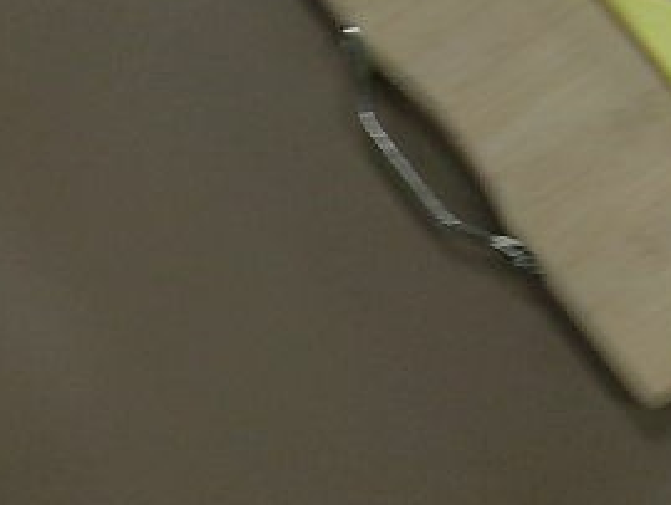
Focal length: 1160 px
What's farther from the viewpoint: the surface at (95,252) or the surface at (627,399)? the surface at (95,252)
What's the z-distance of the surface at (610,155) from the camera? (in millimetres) approximately 399 millimeters
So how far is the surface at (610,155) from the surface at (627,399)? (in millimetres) approximately 86 millimeters
